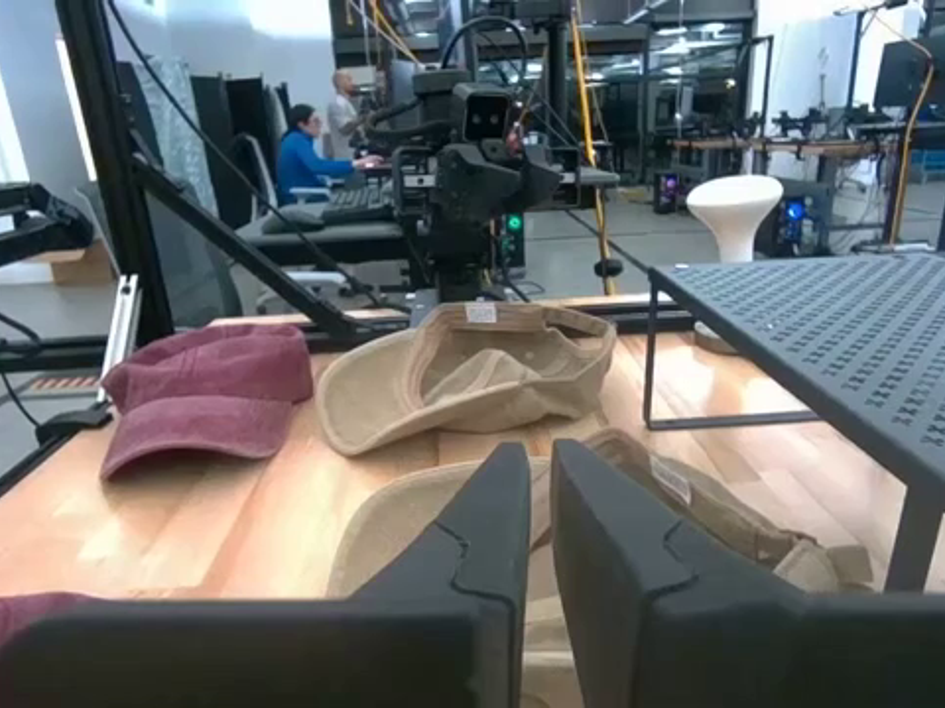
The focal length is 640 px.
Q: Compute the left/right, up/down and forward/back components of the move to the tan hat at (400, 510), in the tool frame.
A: 59 mm left / 159 mm down / 222 mm forward.
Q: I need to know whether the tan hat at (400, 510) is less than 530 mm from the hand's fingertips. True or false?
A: True.
